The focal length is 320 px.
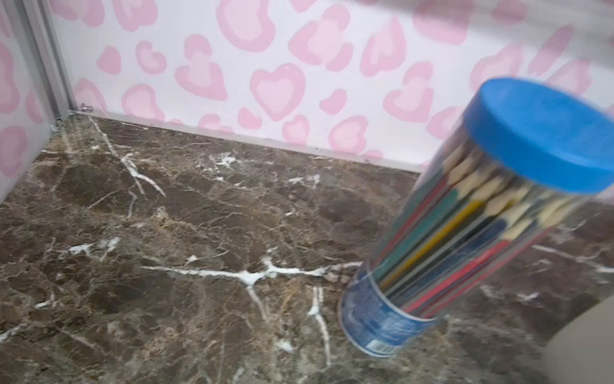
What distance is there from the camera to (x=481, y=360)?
0.305 metres

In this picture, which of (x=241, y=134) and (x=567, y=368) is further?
(x=241, y=134)

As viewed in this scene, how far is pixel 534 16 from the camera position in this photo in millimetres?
393

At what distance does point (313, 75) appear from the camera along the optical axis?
40.7cm

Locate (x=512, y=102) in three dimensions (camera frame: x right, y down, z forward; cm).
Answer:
(9.6, -3.9, 17.3)

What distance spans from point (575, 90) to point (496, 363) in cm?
32.9

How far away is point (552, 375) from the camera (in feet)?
0.813

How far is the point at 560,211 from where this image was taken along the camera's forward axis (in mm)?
169

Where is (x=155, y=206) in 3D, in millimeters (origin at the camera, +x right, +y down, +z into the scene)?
(-165, 15, 324)

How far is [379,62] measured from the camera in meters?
0.405

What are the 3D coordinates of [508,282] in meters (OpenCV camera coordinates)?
(0.217, 0.096, 0.381)

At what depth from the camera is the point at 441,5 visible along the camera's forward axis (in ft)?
1.234

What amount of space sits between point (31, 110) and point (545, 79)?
24.75 inches

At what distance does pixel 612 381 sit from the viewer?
0.210 m

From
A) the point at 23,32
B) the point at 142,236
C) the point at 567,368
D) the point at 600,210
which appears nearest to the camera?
the point at 567,368

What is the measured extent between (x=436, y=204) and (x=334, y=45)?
0.839 ft

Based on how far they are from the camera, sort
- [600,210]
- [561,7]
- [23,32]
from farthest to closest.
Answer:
[600,210], [561,7], [23,32]

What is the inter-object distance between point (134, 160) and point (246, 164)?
0.446 feet

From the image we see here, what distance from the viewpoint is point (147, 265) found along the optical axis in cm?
27.6

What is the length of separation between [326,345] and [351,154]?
274 millimetres

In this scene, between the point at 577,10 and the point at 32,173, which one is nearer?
the point at 32,173

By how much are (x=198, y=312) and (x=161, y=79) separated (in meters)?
0.279

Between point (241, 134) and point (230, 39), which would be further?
point (241, 134)
